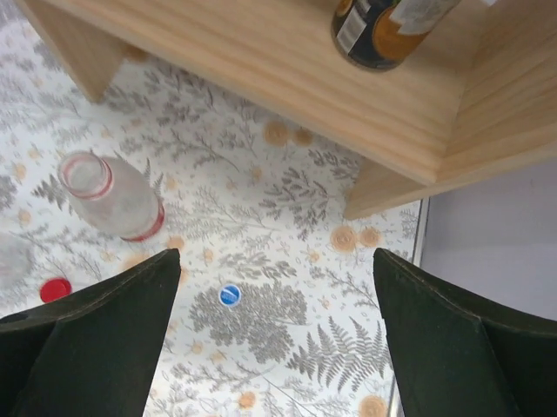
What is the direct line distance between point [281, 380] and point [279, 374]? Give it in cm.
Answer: 0.7cm
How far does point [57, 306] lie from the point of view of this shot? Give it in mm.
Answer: Somewhere near 84mm.
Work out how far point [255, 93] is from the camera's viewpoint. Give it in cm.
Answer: Roughly 27.2cm.
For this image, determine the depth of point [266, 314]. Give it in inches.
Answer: Maybe 18.0in.
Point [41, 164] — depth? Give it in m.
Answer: Roughly 0.429m.
